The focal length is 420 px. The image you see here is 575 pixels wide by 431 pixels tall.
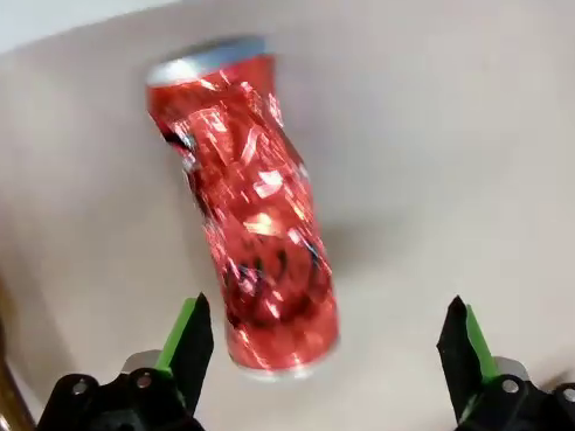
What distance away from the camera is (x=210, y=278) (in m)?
0.203

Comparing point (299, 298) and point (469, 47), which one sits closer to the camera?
point (299, 298)

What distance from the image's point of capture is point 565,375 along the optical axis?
0.901ft

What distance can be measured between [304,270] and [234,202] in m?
0.037

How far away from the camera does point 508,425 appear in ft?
0.265

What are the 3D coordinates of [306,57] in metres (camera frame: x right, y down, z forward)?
(0.009, -0.071, 0.181)

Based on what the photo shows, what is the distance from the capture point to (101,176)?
18.2 cm

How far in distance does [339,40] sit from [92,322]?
0.186m

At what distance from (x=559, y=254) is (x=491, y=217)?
6.9 centimetres

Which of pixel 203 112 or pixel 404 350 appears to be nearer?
pixel 203 112

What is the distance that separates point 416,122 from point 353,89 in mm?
36

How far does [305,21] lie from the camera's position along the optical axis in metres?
0.177

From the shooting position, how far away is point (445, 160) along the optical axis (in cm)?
20.5

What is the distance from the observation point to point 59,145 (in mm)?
174

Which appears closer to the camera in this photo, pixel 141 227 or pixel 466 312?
pixel 466 312

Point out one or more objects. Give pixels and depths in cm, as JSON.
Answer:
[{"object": "red can", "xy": [254, 243], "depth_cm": 15.5}]

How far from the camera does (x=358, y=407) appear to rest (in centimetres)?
24.1

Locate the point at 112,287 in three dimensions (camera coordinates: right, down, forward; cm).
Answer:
(-8.7, 3.6, 19.7)
